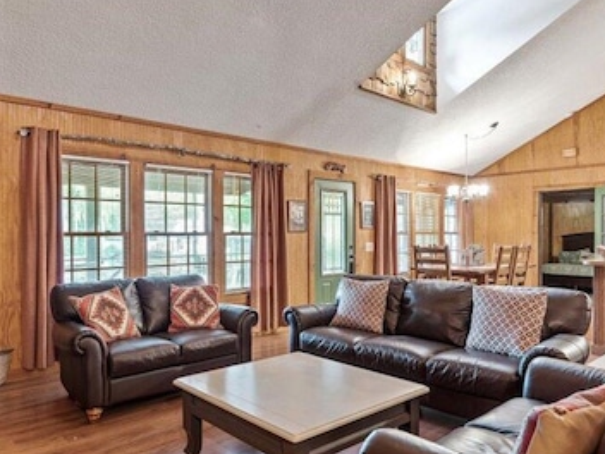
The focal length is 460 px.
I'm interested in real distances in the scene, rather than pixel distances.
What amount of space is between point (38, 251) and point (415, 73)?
16.9 feet

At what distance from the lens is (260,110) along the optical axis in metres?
5.26

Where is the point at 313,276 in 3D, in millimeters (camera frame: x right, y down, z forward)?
(110, 699, 6583)

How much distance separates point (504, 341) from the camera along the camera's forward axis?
10.7 feet

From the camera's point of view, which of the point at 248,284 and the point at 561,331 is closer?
the point at 561,331

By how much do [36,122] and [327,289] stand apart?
4.37 metres

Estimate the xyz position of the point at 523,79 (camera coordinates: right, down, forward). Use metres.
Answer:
(2.92, -1.98, 6.77)

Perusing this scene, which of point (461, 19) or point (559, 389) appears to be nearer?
point (559, 389)

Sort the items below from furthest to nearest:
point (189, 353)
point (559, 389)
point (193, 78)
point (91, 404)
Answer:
point (193, 78) → point (189, 353) → point (91, 404) → point (559, 389)

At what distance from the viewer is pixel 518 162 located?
358 inches

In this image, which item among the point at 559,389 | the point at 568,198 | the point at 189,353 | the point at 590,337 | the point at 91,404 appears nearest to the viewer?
the point at 559,389

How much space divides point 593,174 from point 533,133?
45.0 inches

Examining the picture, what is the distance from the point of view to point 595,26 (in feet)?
20.5

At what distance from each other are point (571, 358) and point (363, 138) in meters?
4.38

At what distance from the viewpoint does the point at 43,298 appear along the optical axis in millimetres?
3842

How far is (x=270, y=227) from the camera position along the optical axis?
5830mm

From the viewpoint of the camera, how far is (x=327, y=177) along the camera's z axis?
6751 mm

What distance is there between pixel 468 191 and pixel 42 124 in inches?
223

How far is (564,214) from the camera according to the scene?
10.0 meters

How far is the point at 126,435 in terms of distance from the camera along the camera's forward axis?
2.79m

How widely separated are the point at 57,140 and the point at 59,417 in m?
2.41

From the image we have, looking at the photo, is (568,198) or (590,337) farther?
(568,198)

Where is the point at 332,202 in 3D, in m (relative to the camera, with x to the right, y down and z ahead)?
(0.39, -0.36, 6.91)
